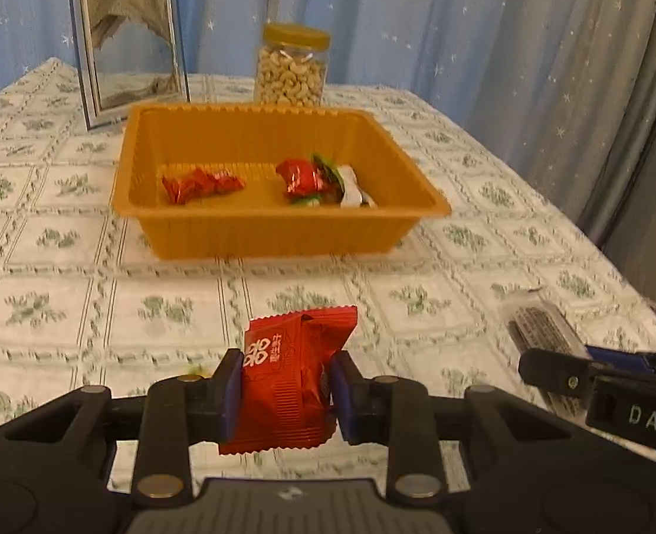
- Can you tell me whether the spot at pixel (614, 222) or the spot at pixel (511, 73) is closer to the camera?
- the spot at pixel (511, 73)
- Range to the spot at pixel (402, 204) (cm)? Roughly is fine.
- 42 cm
- Estimate the camera's range to the spot at pixel (409, 42). Give it in cm. Roughly is fine.
- 85 cm
- Work out how far the spot at pixel (494, 397) is from the camera's viewpoint. Give it in cm. Roughly is fine.
- 9 cm
- Checking: how far is the spot at pixel (356, 191) from my camera right now (cm)? Roughly is fine.
- 44 cm
- Work out how far the spot at pixel (272, 377) is from the camera's viewpoint. Give it in cm. Roughly is fine.
- 14 cm
